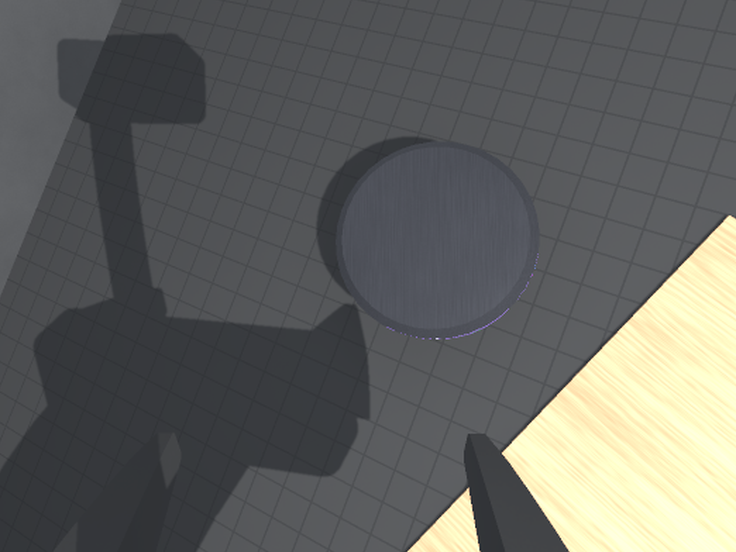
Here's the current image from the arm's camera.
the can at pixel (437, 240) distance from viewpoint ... 0.196 m
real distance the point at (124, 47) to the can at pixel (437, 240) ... 0.242 m
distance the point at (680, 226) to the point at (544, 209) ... 0.055 m
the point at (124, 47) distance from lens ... 0.291 m
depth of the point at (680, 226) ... 0.209 m
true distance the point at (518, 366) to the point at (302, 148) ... 0.155 m
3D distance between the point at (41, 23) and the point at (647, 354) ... 0.405 m
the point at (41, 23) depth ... 0.306 m
